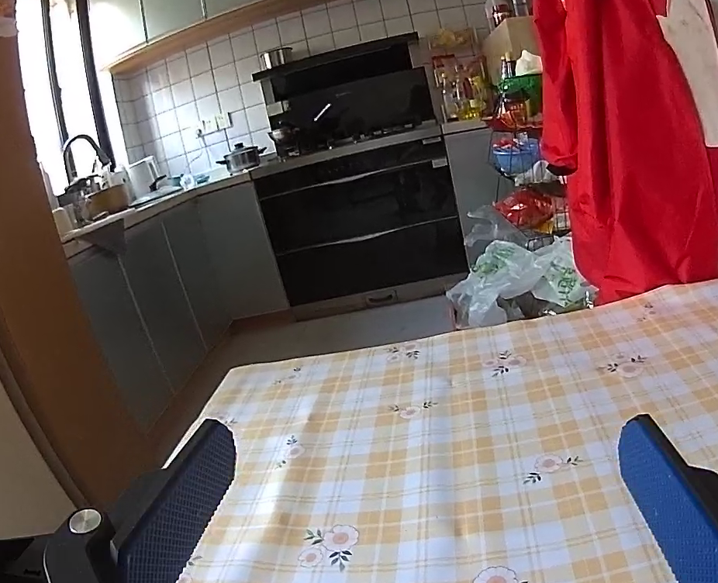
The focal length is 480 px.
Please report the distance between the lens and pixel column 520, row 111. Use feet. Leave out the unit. 4.7
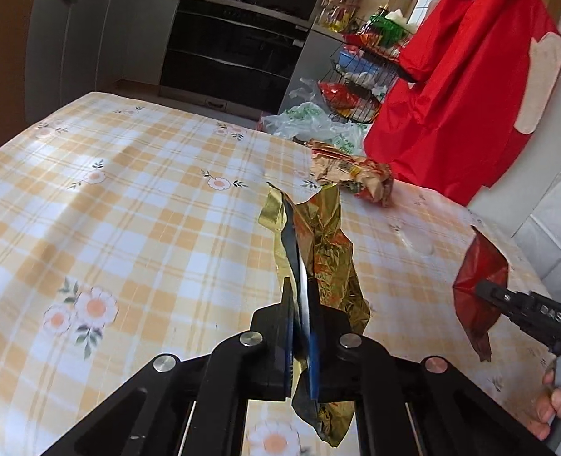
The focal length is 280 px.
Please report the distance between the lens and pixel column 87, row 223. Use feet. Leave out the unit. 0.8
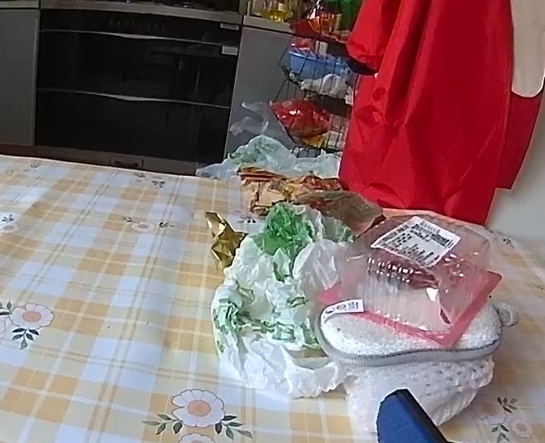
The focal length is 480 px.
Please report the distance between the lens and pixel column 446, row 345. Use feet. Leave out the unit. 1.1
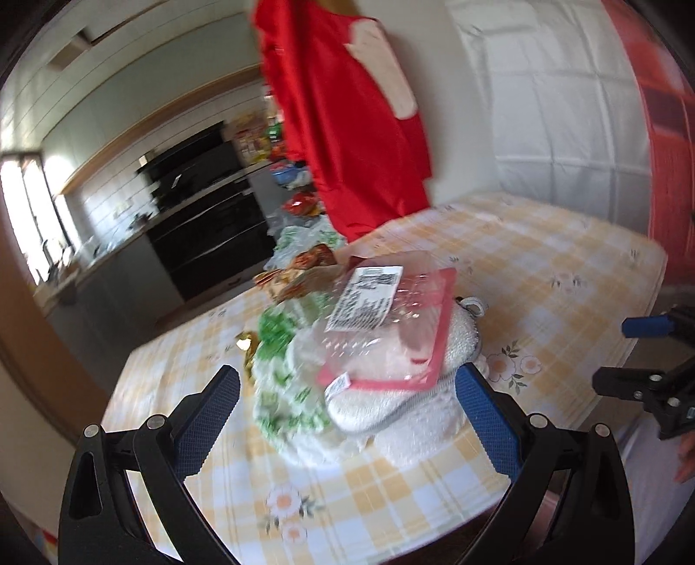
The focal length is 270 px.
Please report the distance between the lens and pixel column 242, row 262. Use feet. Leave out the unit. 6.4
